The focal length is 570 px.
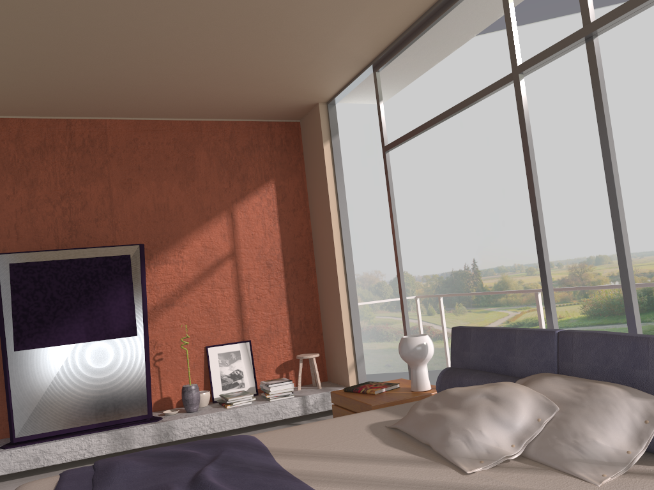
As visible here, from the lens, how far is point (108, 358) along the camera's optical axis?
16.1ft

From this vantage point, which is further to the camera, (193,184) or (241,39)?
(193,184)

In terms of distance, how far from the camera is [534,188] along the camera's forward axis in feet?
10.6

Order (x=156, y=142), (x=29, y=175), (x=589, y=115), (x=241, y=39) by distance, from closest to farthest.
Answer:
(x=241, y=39) < (x=29, y=175) < (x=156, y=142) < (x=589, y=115)

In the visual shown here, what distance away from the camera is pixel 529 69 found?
3.21 meters

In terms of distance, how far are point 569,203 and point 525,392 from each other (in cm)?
2032

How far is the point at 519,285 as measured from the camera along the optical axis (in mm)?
21151

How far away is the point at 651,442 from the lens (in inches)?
75.6

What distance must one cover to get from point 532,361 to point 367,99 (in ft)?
12.5

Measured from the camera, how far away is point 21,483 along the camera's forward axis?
4468mm

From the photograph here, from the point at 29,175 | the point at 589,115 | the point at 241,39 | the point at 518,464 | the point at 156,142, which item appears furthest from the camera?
the point at 589,115

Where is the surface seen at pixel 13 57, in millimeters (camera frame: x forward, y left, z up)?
(4072, 2257, 1352)

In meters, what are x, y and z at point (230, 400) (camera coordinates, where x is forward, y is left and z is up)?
(5.21, 0.88, -1.44)

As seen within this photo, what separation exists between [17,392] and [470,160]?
64.2 feet

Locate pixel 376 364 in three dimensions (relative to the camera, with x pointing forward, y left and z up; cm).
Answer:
(2263, -198, -479)

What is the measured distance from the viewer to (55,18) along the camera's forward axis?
3604 mm

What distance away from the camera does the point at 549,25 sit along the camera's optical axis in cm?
2121

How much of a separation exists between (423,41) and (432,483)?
3.65m

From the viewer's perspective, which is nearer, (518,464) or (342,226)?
(518,464)

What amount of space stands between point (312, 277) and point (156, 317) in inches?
66.0

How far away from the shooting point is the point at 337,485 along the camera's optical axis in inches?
78.9

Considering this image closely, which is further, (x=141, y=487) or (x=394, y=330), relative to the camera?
(x=394, y=330)

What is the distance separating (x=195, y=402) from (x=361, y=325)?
708 inches
